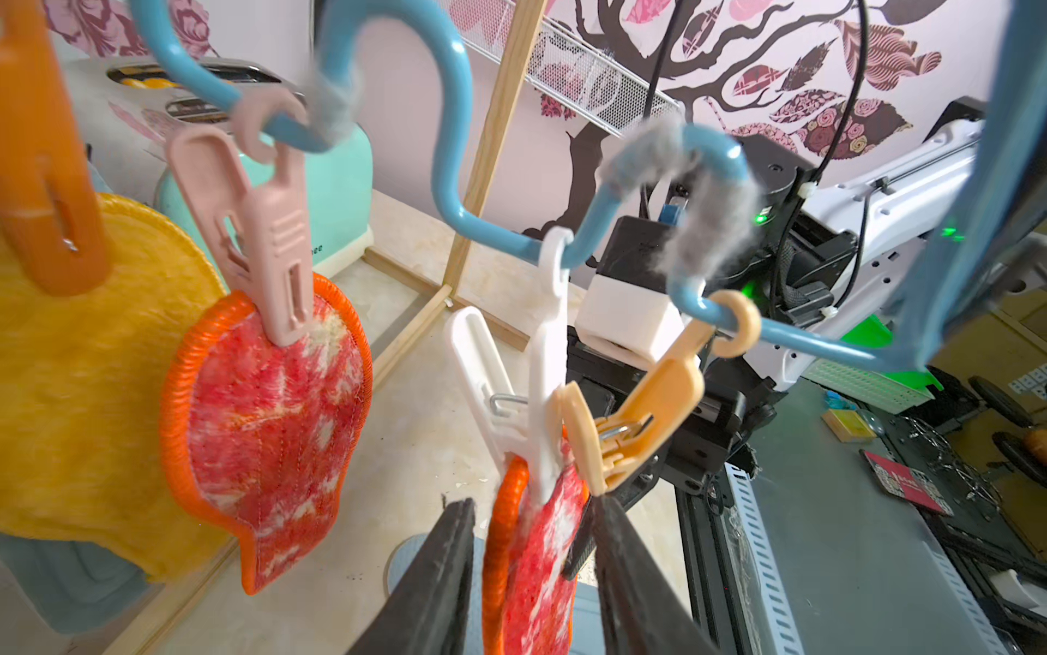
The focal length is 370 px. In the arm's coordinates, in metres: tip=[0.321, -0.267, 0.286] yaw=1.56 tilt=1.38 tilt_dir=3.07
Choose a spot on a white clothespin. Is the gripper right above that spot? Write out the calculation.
White clothespin: at (521, 430)
Spot straight below the gripper: (521, 529)
Offset right in the picture ≈ -0.007 m
Offset up in the picture ≈ 0.014 m
Picture right, in the arm's axes = (cos(yaw), sin(yaw)) = (cos(1.56), sin(1.56)) = (0.011, 1.000)
Picture up, in the arm's axes = (-sin(yaw), cos(yaw)) = (-1.000, 0.011)
Move = offset right × picture right + offset up × picture up = -0.007 × (0.011, 1.000) + 0.014 × (-1.000, 0.011) = (-0.014, -0.007) m
Goal = tip + move = (0.321, -0.267) + (-0.014, -0.007) = (0.307, -0.274) m
Distance to move = √((-0.014)² + (-0.007)²) = 0.016 m
Lined up (within 0.02 m)? 0.016 < 0.02, so yes
